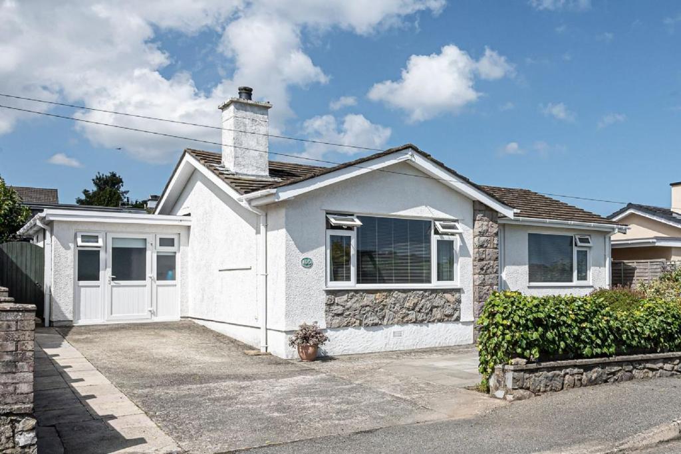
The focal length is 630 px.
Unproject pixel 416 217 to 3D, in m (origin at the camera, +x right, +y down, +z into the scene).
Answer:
(1.59, -0.21, 13.18)

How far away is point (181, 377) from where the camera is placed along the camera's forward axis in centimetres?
948

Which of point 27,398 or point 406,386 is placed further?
point 406,386

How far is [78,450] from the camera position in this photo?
6.03m

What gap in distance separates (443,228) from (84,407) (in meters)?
8.11

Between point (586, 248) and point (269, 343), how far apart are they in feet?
31.8

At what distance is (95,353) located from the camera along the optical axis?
10.9m

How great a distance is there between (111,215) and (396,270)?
6.43 meters

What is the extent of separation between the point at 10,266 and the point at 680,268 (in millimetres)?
17266

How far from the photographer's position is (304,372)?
10219mm

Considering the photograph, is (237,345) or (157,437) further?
(237,345)

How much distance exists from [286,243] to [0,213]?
11.2 metres

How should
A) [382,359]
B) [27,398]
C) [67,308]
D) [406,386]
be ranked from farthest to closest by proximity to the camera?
[67,308] → [382,359] → [406,386] → [27,398]

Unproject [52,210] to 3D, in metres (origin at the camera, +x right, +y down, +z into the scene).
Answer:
(-6.20, -0.36, 13.56)

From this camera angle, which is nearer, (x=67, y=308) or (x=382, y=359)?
(x=382, y=359)

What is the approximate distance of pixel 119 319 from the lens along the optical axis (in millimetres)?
14234

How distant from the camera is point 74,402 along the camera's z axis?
776 centimetres

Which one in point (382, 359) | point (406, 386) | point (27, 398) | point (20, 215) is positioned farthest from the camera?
point (20, 215)

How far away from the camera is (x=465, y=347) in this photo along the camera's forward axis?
1332 cm

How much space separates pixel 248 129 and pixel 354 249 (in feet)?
13.2

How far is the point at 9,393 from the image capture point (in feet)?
18.1

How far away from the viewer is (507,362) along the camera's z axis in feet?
28.3

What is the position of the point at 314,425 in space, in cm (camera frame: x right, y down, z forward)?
(-30, 224, 711)
